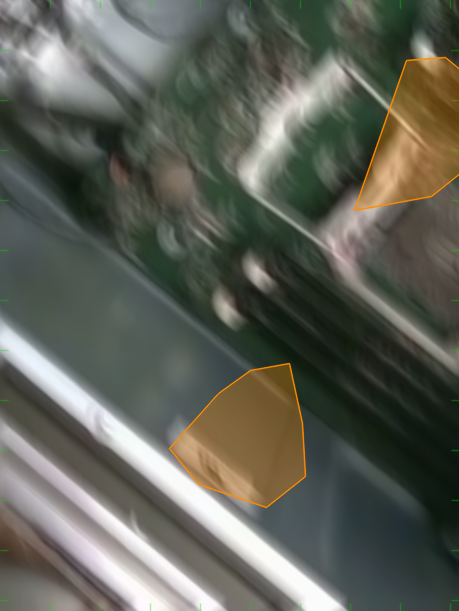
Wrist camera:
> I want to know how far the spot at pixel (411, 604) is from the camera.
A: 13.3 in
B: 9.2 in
B
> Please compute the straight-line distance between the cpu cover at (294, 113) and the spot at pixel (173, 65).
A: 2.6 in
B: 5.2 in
A
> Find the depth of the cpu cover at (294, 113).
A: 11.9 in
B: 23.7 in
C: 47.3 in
A
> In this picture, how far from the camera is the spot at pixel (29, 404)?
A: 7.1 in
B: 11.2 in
A
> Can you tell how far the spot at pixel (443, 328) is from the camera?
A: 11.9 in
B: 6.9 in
A
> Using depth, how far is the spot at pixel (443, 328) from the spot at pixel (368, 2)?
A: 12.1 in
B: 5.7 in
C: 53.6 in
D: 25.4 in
B
